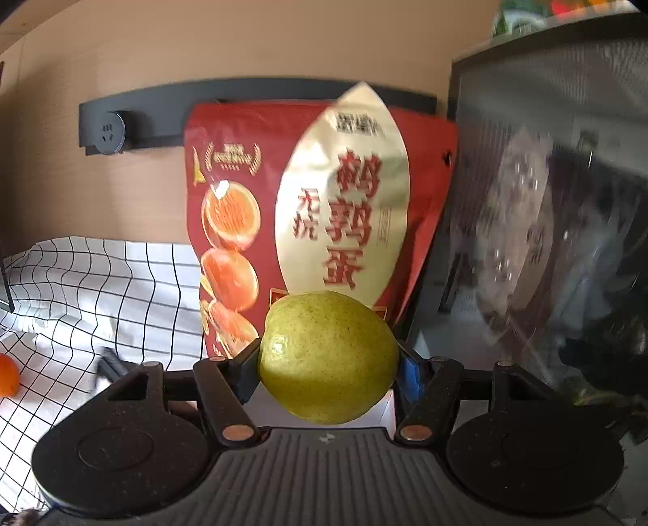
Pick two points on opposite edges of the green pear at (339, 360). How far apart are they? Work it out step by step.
True size ~ 5.4 cm
Edge pixels: (260, 345), (396, 371)
Size in the image = sqrt((396 - 260)**2 + (371 - 345)**2) = 138 px
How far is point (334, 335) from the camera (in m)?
0.104
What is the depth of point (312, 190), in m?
0.256
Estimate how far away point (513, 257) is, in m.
0.178
